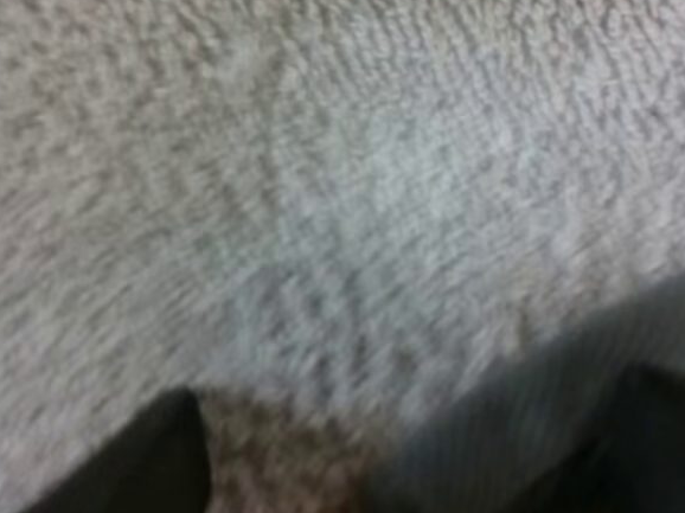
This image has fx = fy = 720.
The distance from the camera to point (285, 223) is 10.8 cm.
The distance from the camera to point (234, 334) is 11.0 cm.
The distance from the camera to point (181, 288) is 10.9 cm.
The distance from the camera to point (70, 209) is 10.7 cm.
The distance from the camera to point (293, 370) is 11.1 cm.
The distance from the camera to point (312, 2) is 10.5 cm.
